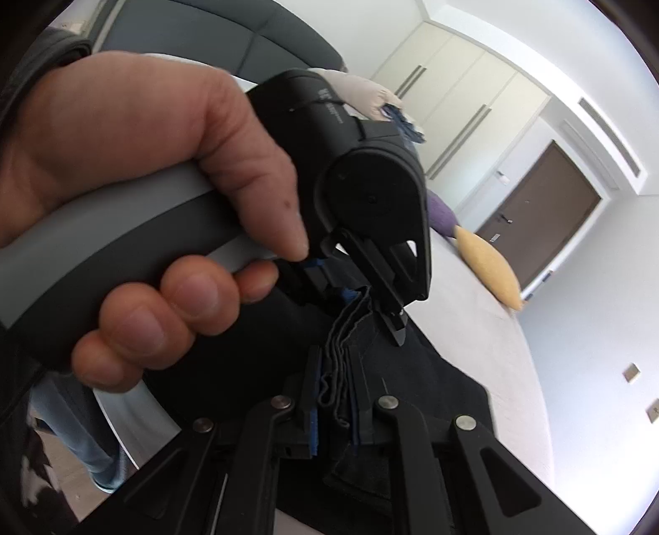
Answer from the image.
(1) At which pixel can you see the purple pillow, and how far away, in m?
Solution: 441,214, 1.03 m
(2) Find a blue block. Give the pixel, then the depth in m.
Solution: blue block not visible
